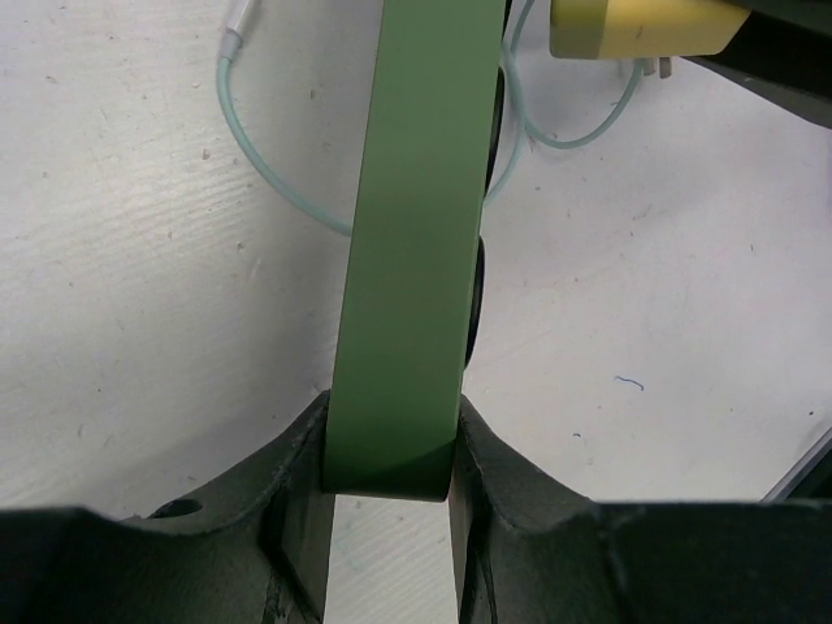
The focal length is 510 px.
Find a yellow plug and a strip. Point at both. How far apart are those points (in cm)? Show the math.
Yellow plug: at (644, 27), depth ~ 11.9 cm
Strip: at (416, 234), depth ~ 11.3 cm
Offset in the image plane ~ 7.4 cm
Depth offset = 11.9 - 11.3 = 0.6 cm
Straight-line distance = sqrt(offset in the image plane**2 + depth offset**2) = sqrt(7.4**2 + 0.6**2) = 7.4 cm
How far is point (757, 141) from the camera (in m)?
0.317
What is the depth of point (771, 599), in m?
0.030
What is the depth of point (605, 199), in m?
0.253
